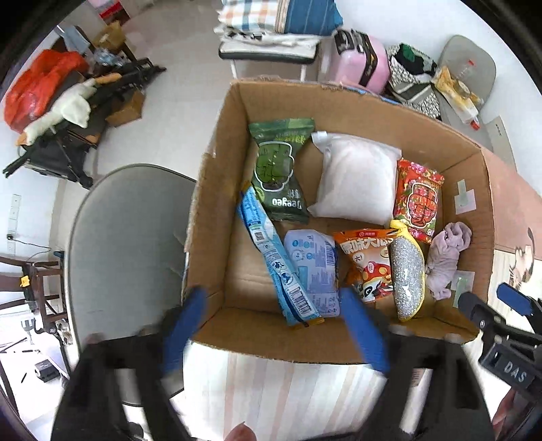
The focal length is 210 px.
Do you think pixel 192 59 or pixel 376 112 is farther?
pixel 192 59

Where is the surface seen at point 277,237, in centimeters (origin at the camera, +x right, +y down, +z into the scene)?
(0.5, 0.8, 22.6)

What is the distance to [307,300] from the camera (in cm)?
18.2

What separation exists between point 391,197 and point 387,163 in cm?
4.3

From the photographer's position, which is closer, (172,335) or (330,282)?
(172,335)

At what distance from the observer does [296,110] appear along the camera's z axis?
212 millimetres

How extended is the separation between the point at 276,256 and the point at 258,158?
114 mm

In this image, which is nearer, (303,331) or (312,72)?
(303,331)

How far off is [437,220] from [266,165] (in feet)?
0.898

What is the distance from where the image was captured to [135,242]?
226mm

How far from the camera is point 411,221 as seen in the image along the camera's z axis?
22.5cm

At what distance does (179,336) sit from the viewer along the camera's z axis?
2.91 inches

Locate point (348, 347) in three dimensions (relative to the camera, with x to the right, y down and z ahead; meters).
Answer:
(0.070, 0.108, 0.161)

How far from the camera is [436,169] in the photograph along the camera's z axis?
25.1cm

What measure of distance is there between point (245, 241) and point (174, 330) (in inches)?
7.49

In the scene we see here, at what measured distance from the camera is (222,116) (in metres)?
0.172

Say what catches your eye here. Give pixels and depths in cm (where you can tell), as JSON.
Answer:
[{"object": "goose toy", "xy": [61, 112]}, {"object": "open cardboard box", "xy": [216, 189], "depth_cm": 19.3}, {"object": "orange snack bag", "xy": [367, 261], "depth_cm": 21.1}, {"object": "white pillow pack", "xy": [356, 176], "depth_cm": 21.2}, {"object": "red snack bag", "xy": [418, 200], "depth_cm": 22.2}, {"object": "lilac cloth", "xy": [445, 254], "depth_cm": 19.9}]

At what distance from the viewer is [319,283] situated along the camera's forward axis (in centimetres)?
21.2
